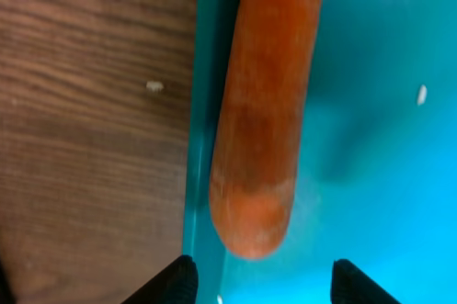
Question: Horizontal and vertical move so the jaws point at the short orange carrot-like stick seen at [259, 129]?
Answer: left: 0.001 m / up: 0.045 m

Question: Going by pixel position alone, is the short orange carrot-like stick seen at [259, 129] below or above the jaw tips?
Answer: above

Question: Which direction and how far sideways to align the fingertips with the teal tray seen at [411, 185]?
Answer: right: 0.058 m

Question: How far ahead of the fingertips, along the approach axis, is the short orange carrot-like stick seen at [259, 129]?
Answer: 0.008 m

